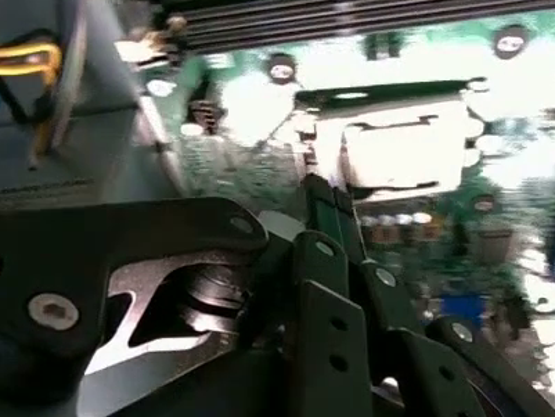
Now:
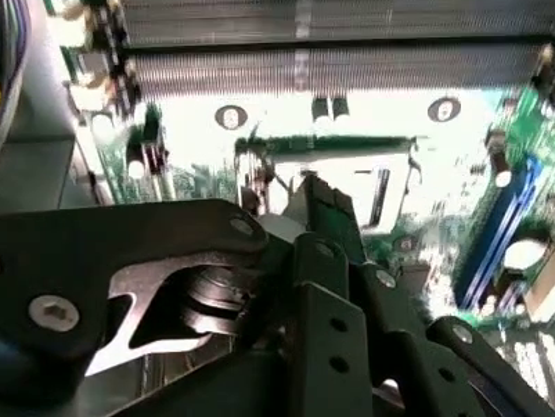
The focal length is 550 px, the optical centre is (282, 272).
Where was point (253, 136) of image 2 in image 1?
[303, 88]
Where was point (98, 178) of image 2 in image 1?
[165, 146]
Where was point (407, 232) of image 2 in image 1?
[481, 190]
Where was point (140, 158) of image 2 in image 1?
[194, 119]
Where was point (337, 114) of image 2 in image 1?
[389, 56]
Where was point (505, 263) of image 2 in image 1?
out of view
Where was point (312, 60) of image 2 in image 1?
out of view
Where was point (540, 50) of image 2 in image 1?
out of view
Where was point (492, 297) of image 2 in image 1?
out of view
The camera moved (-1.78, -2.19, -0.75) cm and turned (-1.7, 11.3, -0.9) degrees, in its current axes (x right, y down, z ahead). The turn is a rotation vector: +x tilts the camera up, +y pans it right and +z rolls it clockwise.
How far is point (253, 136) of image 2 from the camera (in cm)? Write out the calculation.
Match in image 1: (303, 88)
Lens distortion: small
Corrected for the turn = (303, 88) rotated by (1.7, -11.3, 0.9) degrees = (197, 67)
Disparity in y = 67 - 136 = -69 px
Pixels from centre = 67 - 272 = -205 px
Depth = (focal length × move down - pixels from centre × move ahead) / disparity = (550 × (-2.19) - (-205) × (-0.75)) / (-69) = (-1204.5 - 153.75) / (-69) = -1358.25 / (-69) = 19.7 cm
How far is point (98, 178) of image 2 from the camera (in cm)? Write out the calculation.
Match in image 1: (165, 146)
Lens distortion: small
Corrected for the turn = (165, 146) rotated by (1.7, -11.3, 0.9) degrees = (46, 117)
Disparity in y = 117 - 178 = -61 px
Pixels from centre = 117 - 272 = -155 px
Depth = (focal length × move down - pixels from centre × move ahead) / disparity = (550 × (-2.19) - (-155) × (-0.75)) / (-61) = (-1204.5 - 116.25) / (-61) = -1320.75 / (-61) = 21.7 cm
